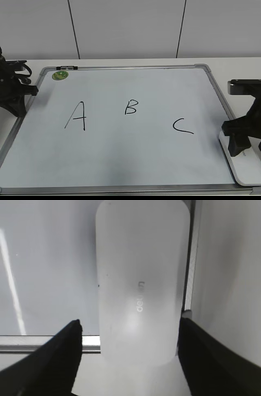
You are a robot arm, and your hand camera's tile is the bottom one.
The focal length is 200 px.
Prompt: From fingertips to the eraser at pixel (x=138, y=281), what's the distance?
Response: 4.4cm

